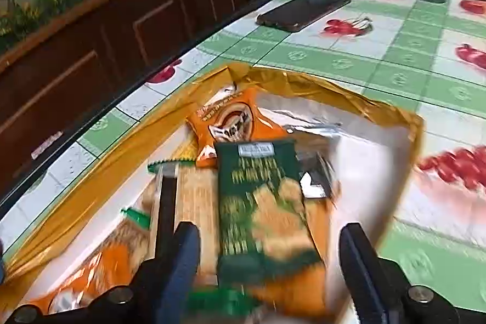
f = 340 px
Question: distance from camera to the orange bag near (232, 118) in cm? Number only.
Answer: 25.0

Question: Does a 8 cm opening suffice to grasp the dark green packet near (265, 241) across its width?
Answer: Yes

Question: Find the depth of the dark green packet near (265, 241). In cm, please. Number only.
Answer: 16.5

